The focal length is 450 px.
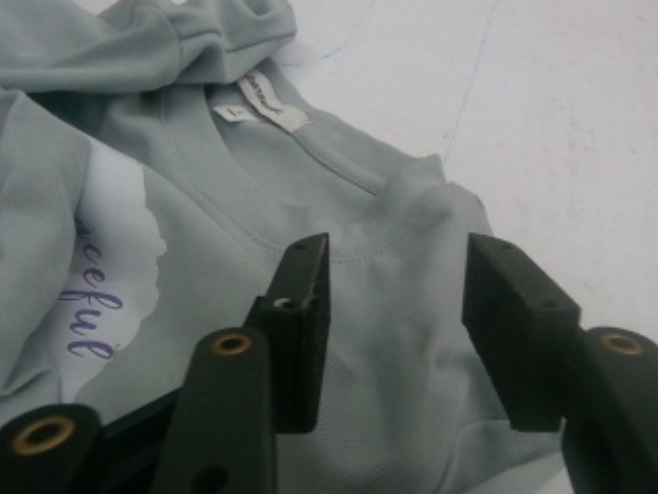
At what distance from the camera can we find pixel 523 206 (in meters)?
0.179

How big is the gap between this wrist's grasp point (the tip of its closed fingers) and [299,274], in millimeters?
34

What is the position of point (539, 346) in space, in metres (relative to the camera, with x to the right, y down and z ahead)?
(0.034, 0.016, 0.070)

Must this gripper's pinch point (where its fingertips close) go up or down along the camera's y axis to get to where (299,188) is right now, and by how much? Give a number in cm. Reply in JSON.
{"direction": "up", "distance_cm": 2.9}

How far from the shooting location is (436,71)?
233 mm

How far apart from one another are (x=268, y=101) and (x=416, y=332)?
13.2cm

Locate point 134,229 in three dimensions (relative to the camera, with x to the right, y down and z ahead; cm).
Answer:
(-5.3, -0.5, 12.6)

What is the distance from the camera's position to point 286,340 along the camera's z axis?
7.3 cm

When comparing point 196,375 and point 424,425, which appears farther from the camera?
point 424,425

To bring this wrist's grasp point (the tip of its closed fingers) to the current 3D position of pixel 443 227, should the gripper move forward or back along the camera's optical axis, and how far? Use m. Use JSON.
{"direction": "forward", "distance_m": 0.032}

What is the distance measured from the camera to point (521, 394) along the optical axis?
0.073m

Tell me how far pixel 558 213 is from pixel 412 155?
0.065 meters

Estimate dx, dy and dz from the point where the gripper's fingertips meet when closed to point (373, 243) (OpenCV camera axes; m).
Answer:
(0.000, -0.007, 0.046)

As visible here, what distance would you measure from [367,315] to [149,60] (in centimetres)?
13.3

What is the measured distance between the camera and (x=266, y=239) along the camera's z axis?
0.156m

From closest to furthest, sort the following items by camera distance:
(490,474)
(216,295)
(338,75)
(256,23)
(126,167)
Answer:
1. (490,474)
2. (216,295)
3. (126,167)
4. (256,23)
5. (338,75)

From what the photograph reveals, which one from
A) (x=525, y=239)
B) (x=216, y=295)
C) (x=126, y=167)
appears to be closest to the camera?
(x=216, y=295)

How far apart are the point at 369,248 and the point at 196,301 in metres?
0.064

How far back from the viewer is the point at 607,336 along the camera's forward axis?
2.58 inches

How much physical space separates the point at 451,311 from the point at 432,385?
24mm

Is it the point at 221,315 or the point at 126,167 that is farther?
the point at 126,167

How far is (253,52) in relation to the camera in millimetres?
207

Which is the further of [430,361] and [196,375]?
[430,361]

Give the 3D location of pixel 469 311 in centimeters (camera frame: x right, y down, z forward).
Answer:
(3.2, 1.5, 10.0)

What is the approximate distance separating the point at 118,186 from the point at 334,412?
8.7cm

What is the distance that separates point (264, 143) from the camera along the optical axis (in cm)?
18.9

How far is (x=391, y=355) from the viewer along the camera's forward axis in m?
0.116
